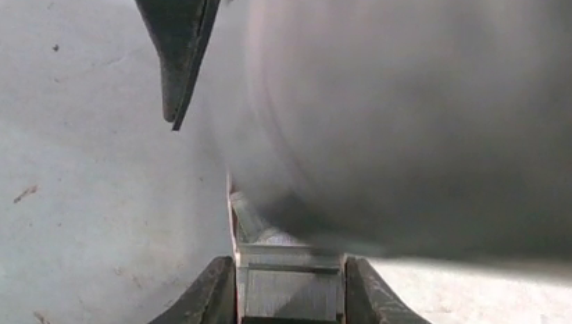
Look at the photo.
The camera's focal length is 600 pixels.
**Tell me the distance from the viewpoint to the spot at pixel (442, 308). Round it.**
In this image, the depth of the spot at pixel (442, 308) is roughly 16 cm.

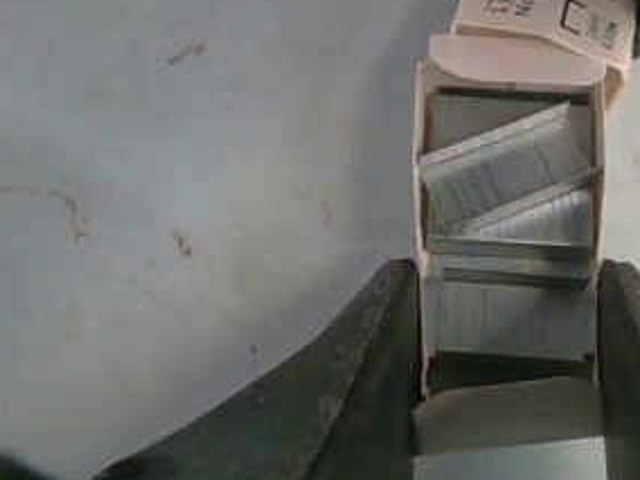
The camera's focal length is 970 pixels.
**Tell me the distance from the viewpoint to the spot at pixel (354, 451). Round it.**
In this image, the depth of the spot at pixel (354, 451) is roughly 8 cm.

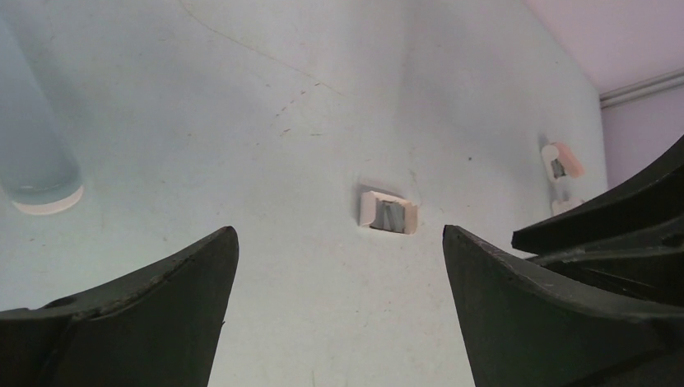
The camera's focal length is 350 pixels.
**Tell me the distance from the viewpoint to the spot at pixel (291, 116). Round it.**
In this image, the depth of the spot at pixel (291, 116) is roughly 29 cm.

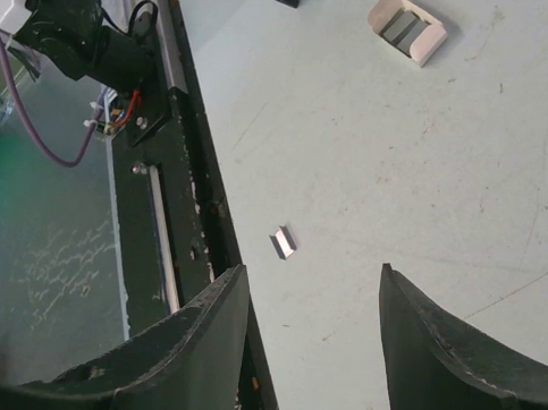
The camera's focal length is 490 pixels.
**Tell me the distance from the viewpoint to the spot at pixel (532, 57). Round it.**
In this image, the depth of the spot at pixel (532, 57) is roughly 30 cm.

